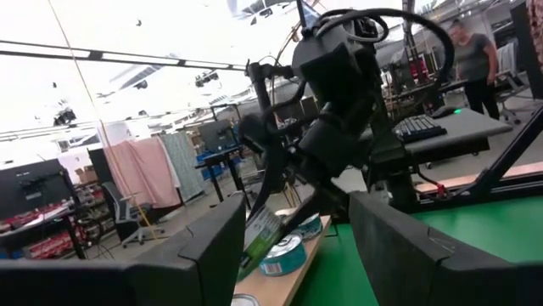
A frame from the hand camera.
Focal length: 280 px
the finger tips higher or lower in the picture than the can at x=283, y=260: Higher.
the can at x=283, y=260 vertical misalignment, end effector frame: Down by 9.5 inches.
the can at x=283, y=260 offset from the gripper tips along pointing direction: 9.7 inches.
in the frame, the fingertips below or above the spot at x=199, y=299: Above.
